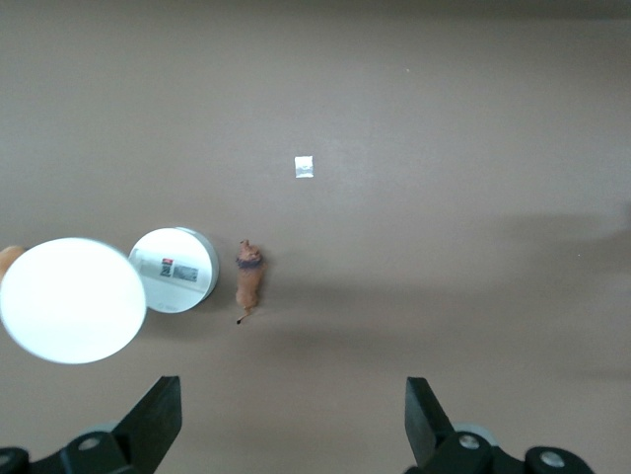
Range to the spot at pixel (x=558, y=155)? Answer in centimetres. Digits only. 53.2
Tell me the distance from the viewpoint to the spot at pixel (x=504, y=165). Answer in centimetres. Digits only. 53.4
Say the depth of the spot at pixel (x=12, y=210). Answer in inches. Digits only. 21.8
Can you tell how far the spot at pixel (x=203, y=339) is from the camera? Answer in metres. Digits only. 0.565
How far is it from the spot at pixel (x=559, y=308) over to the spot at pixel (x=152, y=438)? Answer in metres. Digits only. 0.588
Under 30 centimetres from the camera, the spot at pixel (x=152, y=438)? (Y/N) Y
